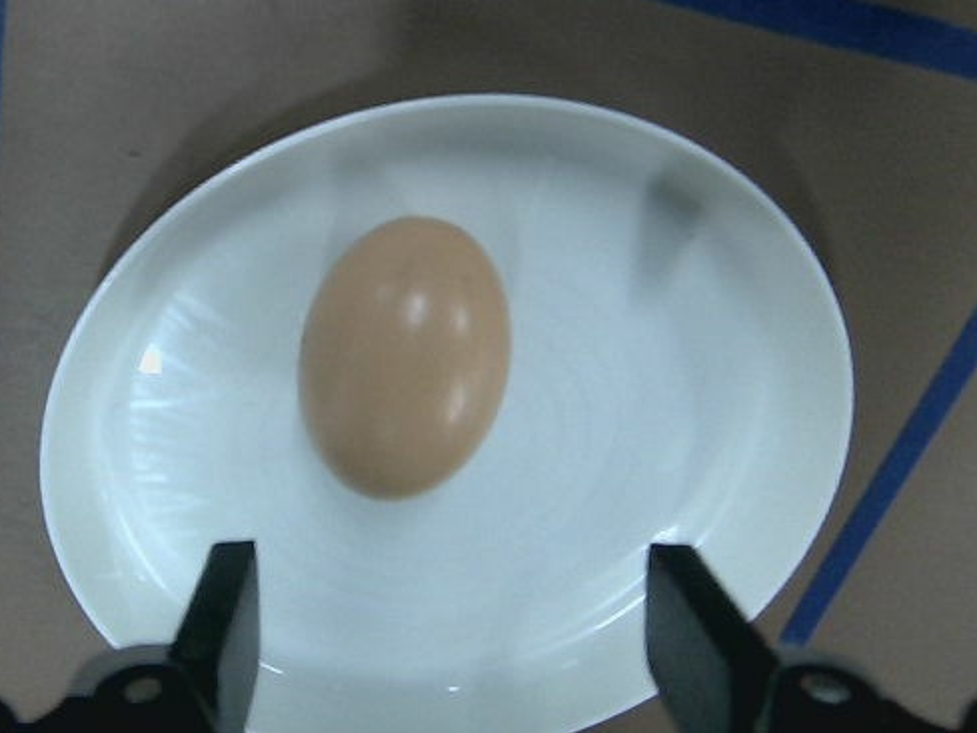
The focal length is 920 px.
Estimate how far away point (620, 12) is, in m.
0.19
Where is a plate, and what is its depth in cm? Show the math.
Location: (714, 326)
Opposite edges: (41, 468), (852, 387)
Size in the image = √((852 − 41)² + (468 − 387)²) = 815 px
Actual size ≈ 18.5 cm
Depth = focal length × actual size ÷ size in the image = 920 × 18.5 ÷ 815 = 20.9 cm
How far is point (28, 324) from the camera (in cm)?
20.8
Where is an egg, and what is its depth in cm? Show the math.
Location: (404, 354)
Opposite edges: (300, 359), (508, 359)
Size in the image = 508 − 300 = 208 px
Actual size ≈ 4.8 cm
Depth = focal length × actual size ÷ size in the image = 920 × 4.8 ÷ 208 = 21.2 cm
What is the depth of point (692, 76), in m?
0.19
